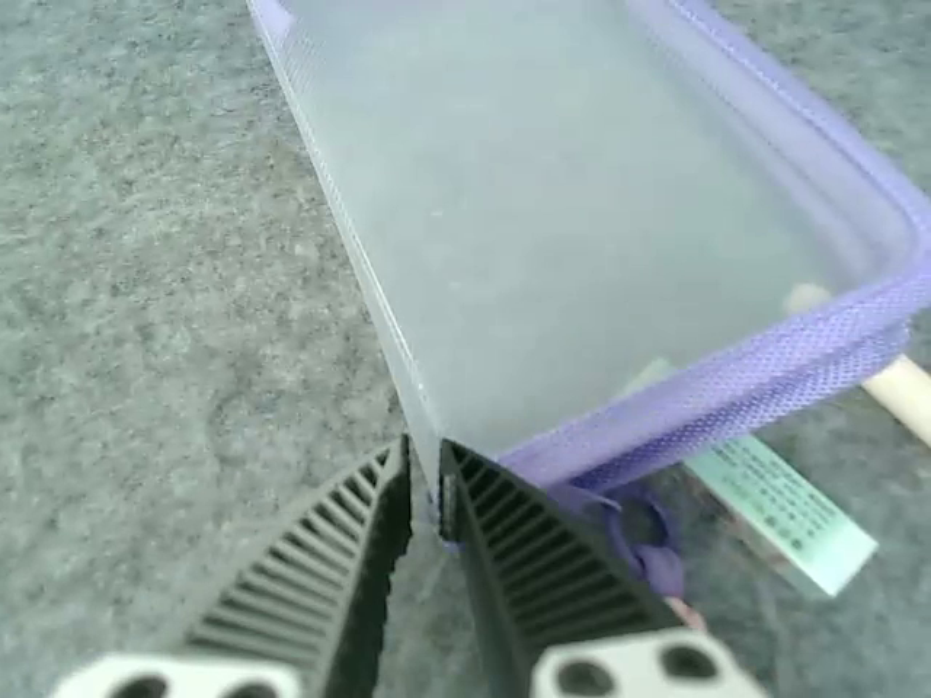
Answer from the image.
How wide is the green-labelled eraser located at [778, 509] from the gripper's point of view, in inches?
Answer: Maybe 0.8 in.
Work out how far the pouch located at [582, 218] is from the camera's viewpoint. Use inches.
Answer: 7.6 in or so.
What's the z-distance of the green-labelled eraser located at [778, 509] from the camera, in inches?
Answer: Depth: 5.6 in.
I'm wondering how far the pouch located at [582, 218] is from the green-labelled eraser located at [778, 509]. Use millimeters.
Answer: Straight line: 95 mm.
